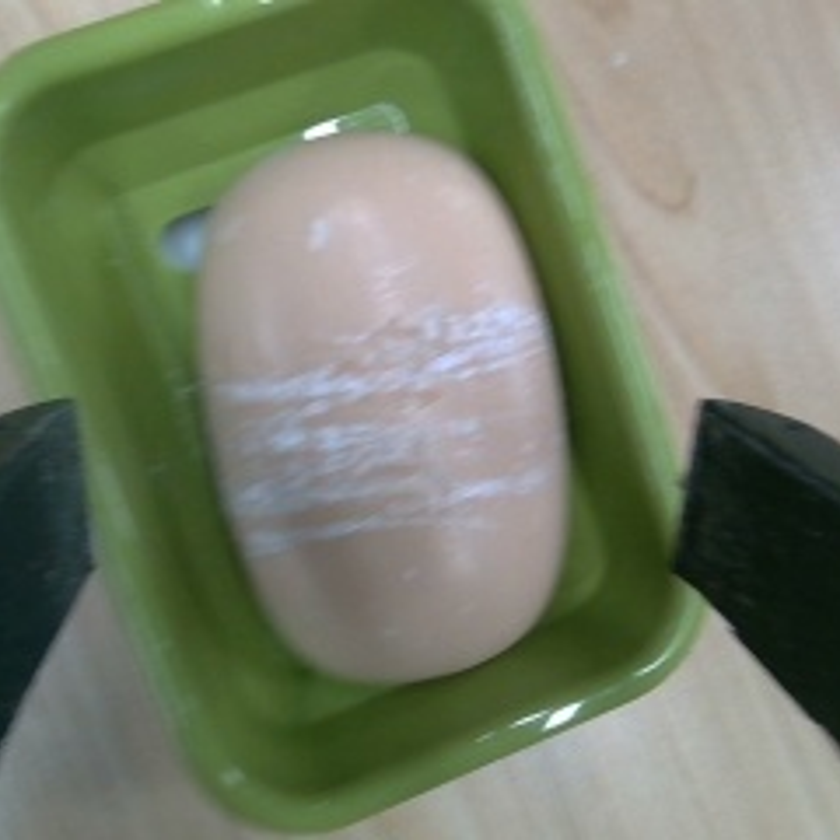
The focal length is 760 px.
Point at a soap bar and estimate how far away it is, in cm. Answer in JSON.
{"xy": [383, 376], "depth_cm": 11.9}
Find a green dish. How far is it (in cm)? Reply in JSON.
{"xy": [124, 117], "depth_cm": 12.9}
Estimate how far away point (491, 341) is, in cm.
12.1
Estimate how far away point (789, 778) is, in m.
0.168
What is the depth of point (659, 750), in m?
0.164
